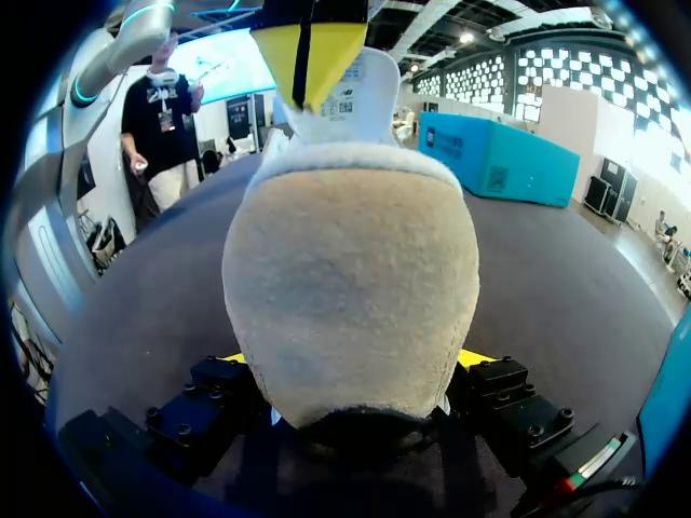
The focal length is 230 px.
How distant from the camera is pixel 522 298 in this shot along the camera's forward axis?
164mm

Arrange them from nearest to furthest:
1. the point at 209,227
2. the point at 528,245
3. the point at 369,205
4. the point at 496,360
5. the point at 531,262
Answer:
the point at 369,205, the point at 496,360, the point at 531,262, the point at 528,245, the point at 209,227

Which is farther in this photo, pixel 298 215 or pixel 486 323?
pixel 486 323

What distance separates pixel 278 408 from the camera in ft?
0.213

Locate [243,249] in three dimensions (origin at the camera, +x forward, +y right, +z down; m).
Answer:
(0.049, -0.028, -0.004)

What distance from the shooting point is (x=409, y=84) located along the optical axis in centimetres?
518.3

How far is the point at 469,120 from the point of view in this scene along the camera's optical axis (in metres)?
0.320

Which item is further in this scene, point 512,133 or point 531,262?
point 512,133

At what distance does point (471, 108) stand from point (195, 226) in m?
7.393

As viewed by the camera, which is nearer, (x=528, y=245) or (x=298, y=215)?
(x=298, y=215)

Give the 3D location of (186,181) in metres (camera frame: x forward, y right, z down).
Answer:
(0.924, -0.970, -0.465)

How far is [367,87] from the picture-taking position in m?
0.069

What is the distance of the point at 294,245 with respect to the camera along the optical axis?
1.87 inches

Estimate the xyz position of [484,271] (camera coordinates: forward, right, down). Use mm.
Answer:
(195, 118, 6)

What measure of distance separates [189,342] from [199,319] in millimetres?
23

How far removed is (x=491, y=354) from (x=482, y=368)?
0.245ft

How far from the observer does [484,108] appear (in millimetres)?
4667

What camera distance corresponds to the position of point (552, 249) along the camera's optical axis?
22.6cm

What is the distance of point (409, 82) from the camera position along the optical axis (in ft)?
16.845

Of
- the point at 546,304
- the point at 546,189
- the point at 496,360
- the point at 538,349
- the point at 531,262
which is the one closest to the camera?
the point at 496,360

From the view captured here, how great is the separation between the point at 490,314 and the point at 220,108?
5.046m

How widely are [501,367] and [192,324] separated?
20.2 centimetres

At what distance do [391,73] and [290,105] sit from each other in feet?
0.135
